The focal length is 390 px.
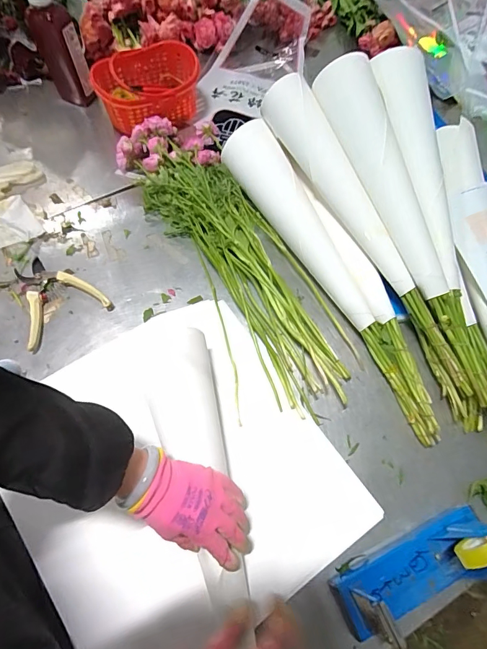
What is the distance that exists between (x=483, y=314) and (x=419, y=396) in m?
0.18

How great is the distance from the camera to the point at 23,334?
60.2cm

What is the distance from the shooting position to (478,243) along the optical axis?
2.003 feet

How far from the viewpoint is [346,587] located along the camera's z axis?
0.45 metres

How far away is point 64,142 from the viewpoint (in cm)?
82.8

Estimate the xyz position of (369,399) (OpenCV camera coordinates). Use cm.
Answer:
(18.6, 11.1, 57.9)

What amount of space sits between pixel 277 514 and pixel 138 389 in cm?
26.1

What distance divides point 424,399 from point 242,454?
0.26 meters

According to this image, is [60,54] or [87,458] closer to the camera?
[87,458]

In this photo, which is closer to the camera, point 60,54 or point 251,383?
point 251,383

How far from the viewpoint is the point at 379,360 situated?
0.58 metres

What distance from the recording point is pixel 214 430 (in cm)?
56.3

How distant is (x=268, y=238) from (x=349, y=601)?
0.52 m

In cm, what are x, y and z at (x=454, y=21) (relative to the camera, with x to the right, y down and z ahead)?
(51.8, -74.5, 96.5)

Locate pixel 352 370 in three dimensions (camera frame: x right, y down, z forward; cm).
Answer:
(16.5, 6.9, 59.3)

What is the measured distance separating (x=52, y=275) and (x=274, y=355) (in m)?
0.38

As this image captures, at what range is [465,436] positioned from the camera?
561mm

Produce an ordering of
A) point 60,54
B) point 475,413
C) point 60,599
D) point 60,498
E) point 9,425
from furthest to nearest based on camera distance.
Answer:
point 60,54 > point 475,413 > point 60,599 > point 60,498 > point 9,425

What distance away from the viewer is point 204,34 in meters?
0.87

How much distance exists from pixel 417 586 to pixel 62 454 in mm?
426

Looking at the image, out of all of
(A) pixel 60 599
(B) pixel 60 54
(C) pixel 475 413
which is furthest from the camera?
(B) pixel 60 54

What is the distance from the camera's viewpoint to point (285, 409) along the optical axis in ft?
1.84

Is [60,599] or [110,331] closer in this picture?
[60,599]
